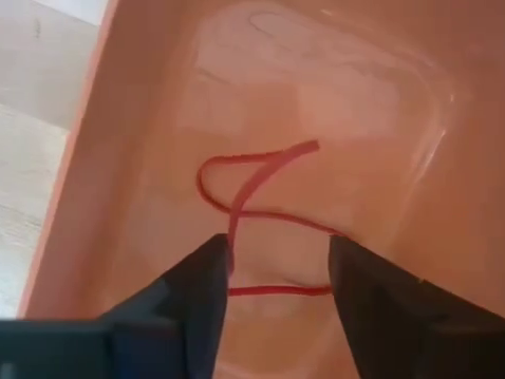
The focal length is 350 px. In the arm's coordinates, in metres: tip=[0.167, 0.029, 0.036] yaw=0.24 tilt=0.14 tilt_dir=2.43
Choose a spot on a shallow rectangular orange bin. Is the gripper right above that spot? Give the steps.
Shallow rectangular orange bin: pixel (431, 86)
Where the gripper would land: (281, 203)
Error right in the image: about 0.057 m
Error up in the image: about 0.050 m
Image right, in the arm's axes = (cos(yaw), sin(yaw)) = (cos(0.24), sin(0.24)) = (0.971, 0.238)
Image up, in the arm's axes = (-sin(yaw), cos(yaw)) = (-0.238, 0.971)
Move = error right * image right + error up * image up = 0.057 * (0.971, 0.238) + 0.050 * (-0.238, 0.971) = (0.043, 0.062) m
New position = tip + move = (0.167, 0.029) + (0.043, 0.062) = (0.210, 0.091) m
Distance to move = sqrt(0.043^2 + 0.062^2) = 0.075 m
Lined up (within 0.02 m)? 0.075 >= 0.02, so no
